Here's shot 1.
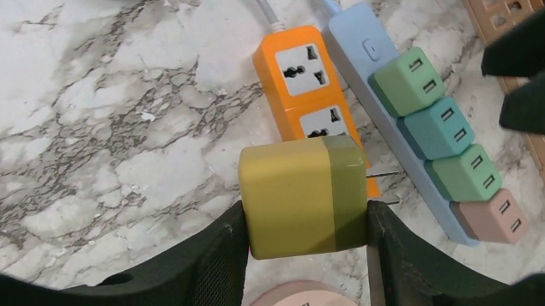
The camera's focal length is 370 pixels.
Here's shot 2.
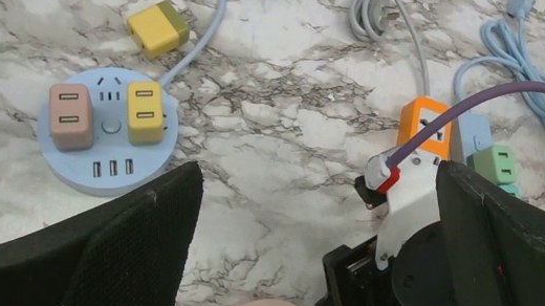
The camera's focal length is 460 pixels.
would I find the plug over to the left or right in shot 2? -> Left.
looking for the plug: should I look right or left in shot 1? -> Right.
